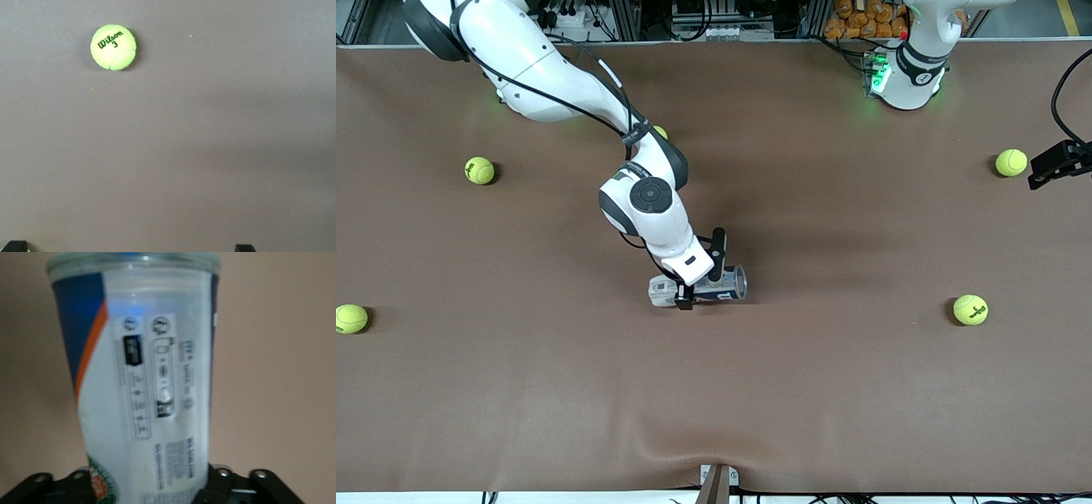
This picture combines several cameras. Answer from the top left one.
the ball @ column 112, row 48 physical width	7.0 cm.
